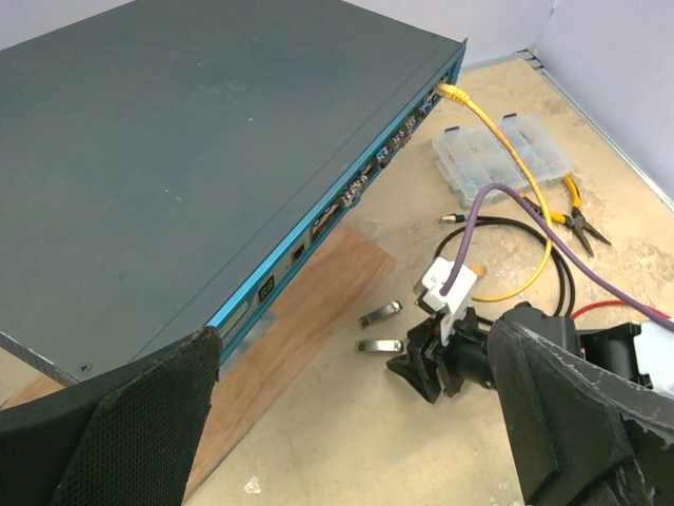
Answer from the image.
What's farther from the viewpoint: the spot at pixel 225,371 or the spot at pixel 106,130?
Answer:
the spot at pixel 225,371
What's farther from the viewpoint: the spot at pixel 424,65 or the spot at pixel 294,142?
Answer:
the spot at pixel 424,65
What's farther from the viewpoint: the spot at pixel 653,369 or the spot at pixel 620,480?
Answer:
the spot at pixel 653,369
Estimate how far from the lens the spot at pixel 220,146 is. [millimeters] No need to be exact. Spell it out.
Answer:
three hundred twenty-one millimetres
